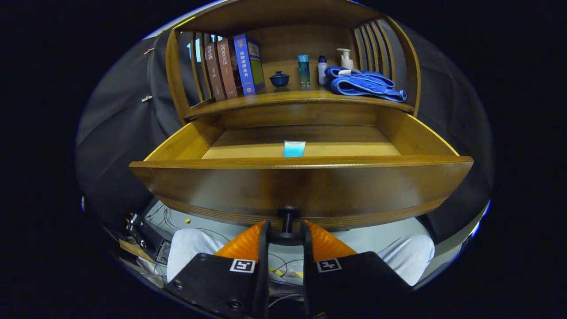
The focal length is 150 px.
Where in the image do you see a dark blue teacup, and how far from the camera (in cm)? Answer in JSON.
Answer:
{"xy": [279, 79], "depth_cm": 40.7}

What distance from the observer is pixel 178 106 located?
0.772ft

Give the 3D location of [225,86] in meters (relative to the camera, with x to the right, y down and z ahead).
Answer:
(-0.192, -0.282, 0.361)

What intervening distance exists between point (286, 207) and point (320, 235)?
43mm

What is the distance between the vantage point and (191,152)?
0.27 meters

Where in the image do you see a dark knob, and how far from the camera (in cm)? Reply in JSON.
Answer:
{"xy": [287, 224], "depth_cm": 12.3}

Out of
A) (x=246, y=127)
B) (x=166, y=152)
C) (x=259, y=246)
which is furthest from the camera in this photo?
(x=246, y=127)

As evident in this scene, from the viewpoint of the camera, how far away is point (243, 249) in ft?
0.26

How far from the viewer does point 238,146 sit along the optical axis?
332 millimetres

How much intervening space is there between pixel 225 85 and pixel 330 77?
310mm

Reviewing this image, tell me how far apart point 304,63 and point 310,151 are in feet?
1.28

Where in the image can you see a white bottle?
(322, 70)

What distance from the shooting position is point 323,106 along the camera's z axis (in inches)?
13.46

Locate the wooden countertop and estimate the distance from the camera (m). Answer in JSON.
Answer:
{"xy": [293, 97], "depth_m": 0.254}

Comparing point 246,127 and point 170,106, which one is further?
point 170,106

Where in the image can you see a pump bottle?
(344, 57)

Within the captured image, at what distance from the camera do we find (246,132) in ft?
1.27

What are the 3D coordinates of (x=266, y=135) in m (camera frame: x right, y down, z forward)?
(-0.052, -0.086, 0.359)

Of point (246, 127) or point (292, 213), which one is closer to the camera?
point (292, 213)

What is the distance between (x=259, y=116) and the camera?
1.241ft

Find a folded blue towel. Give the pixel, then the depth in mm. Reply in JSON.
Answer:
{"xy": [365, 83], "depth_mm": 227}

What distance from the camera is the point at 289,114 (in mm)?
368

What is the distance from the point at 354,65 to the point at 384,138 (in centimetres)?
37.5
